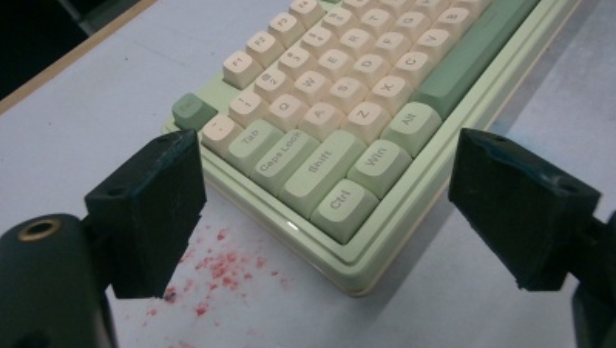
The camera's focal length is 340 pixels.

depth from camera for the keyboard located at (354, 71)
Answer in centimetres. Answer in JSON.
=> {"estimate_cm": 16.7}
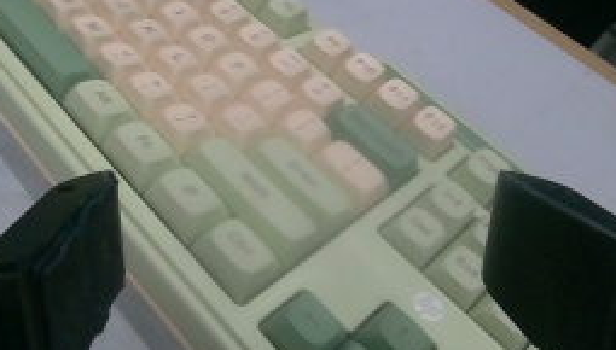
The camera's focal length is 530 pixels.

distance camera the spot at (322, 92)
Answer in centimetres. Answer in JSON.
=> {"estimate_cm": 20.8}
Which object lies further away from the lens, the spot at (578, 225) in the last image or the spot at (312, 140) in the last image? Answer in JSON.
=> {"estimate": "spot at (312, 140) in the last image"}
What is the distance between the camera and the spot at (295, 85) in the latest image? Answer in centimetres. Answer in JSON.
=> {"estimate_cm": 21.0}
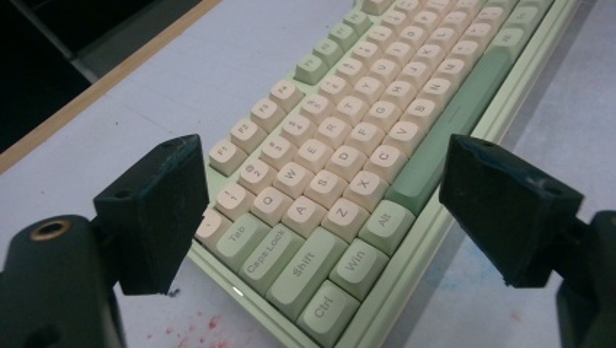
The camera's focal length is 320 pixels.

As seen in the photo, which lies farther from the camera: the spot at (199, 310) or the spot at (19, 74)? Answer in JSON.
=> {"estimate": "spot at (19, 74)"}
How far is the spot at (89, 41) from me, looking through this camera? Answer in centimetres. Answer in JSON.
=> {"estimate_cm": 136.0}
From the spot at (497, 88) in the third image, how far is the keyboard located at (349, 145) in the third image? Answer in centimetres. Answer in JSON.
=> {"estimate_cm": 9.2}
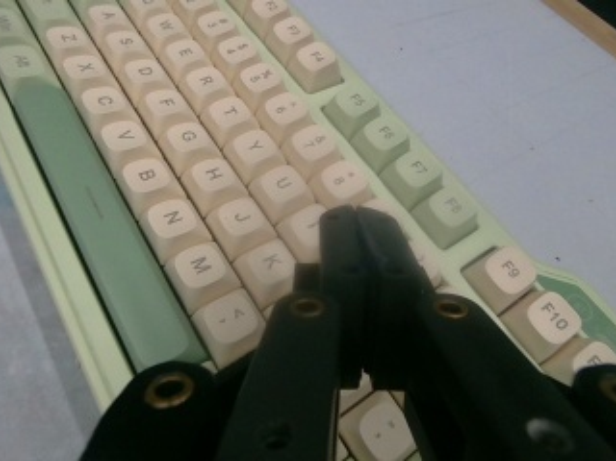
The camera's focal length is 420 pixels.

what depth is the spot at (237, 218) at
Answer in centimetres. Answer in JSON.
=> {"estimate_cm": 13.5}
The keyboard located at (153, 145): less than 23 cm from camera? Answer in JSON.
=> {"estimate": true}
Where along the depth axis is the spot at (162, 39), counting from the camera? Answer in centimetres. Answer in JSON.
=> {"estimate_cm": 17.5}
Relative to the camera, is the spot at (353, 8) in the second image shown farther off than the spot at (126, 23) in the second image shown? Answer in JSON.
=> {"estimate": true}
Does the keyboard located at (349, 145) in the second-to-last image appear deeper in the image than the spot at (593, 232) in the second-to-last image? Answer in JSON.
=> {"estimate": true}
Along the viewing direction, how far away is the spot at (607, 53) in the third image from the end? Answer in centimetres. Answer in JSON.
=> {"estimate_cm": 154.2}
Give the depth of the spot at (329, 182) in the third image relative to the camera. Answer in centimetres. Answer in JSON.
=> {"estimate_cm": 16.2}
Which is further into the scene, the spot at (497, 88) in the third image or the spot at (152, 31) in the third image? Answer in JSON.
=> {"estimate": "spot at (152, 31) in the third image"}
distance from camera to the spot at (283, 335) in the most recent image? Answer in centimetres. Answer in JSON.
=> {"estimate_cm": 6.7}
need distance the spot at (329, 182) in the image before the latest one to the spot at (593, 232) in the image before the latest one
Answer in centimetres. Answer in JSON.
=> {"estimate_cm": 11.0}
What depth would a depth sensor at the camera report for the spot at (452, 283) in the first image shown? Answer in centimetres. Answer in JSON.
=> {"estimate_cm": 12.6}
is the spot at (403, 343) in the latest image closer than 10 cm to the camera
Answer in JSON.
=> {"estimate": true}
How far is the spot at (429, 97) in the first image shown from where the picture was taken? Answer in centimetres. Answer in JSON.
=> {"estimate_cm": 14.5}
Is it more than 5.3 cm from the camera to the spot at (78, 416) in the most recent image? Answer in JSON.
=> {"estimate": true}
